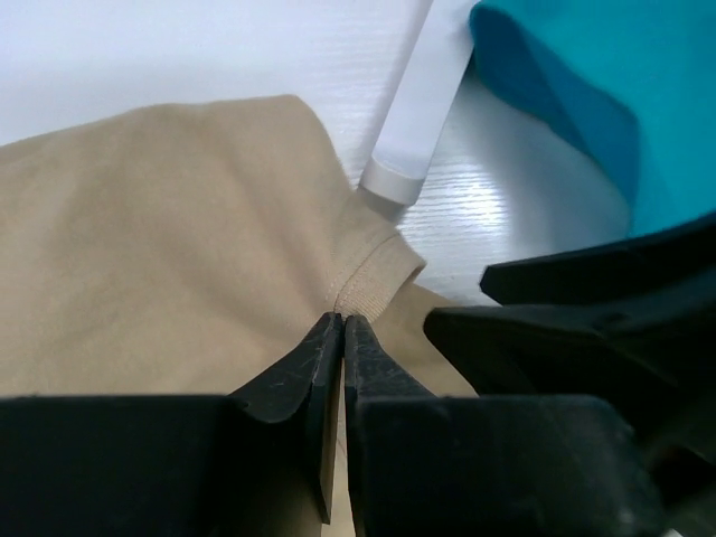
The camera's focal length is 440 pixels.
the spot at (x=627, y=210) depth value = 24.4 cm
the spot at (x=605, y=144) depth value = 20.5 cm
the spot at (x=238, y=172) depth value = 19.1 cm
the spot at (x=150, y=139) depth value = 19.0 cm
